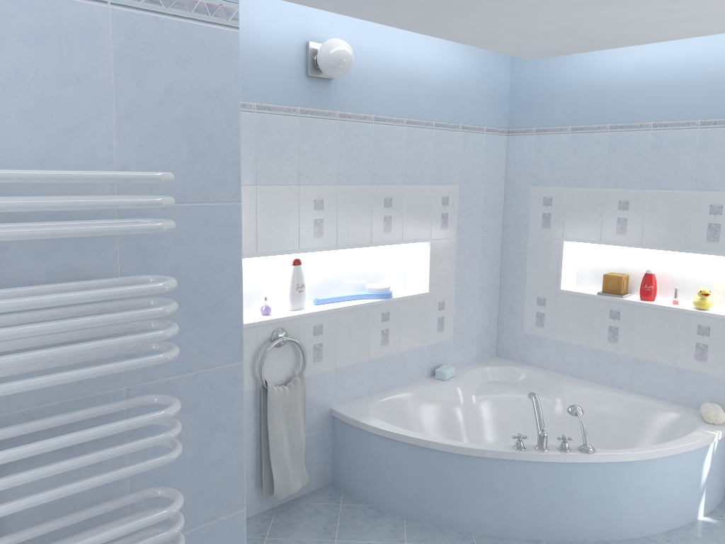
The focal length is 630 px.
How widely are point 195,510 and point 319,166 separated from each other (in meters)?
2.19

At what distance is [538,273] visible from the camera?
4.20 metres

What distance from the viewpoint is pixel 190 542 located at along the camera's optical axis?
4.23 feet

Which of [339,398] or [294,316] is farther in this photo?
[339,398]

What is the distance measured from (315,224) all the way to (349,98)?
2.25 feet

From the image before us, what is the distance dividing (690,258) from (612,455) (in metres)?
1.39

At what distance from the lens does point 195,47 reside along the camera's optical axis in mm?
1163

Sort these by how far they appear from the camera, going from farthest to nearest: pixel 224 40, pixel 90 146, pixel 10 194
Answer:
pixel 224 40
pixel 90 146
pixel 10 194

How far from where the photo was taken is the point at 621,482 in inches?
118

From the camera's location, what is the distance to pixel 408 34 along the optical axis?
11.6 ft

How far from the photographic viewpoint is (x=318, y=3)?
8.22ft

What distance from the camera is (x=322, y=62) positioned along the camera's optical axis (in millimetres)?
2981

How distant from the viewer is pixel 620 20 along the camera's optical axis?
2.71 meters

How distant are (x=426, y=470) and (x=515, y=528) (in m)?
0.49

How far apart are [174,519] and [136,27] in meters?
0.88

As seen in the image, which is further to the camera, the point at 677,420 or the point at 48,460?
the point at 677,420

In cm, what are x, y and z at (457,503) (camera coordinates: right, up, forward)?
(46, -113, 307)

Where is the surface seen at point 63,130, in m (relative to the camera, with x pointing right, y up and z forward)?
(-0.49, 0.23, 1.03)

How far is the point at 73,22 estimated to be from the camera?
1.01 metres

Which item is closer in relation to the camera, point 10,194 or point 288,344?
point 10,194

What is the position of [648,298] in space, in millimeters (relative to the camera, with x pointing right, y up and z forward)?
(1700, -158, 3737)

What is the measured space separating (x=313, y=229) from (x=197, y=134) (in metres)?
2.04

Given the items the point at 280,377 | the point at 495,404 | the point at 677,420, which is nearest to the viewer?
the point at 280,377
